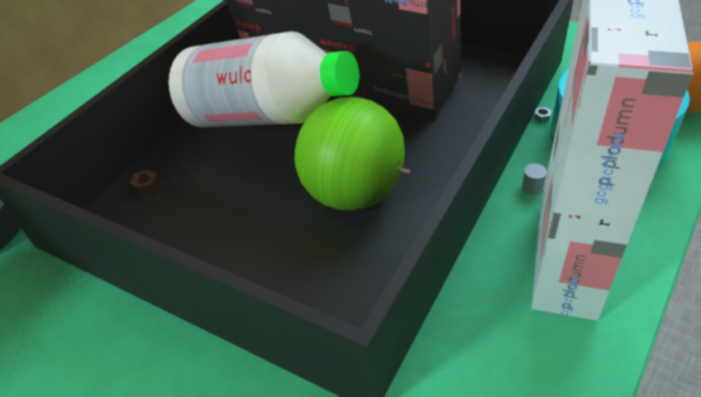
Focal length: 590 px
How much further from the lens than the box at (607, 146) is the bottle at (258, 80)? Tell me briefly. 0.13 m behind.
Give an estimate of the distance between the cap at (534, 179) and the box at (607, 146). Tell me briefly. approx 0.16 m
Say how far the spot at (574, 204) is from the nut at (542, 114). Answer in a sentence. It comes to 0.23 m.
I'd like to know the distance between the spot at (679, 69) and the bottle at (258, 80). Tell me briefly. Roughly 0.26 m.
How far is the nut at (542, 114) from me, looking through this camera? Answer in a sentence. It's roughly 0.52 m from the lens.
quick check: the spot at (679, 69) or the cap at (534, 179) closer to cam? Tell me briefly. Going with the spot at (679, 69).
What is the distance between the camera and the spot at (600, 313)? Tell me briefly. About 0.38 m from the camera.
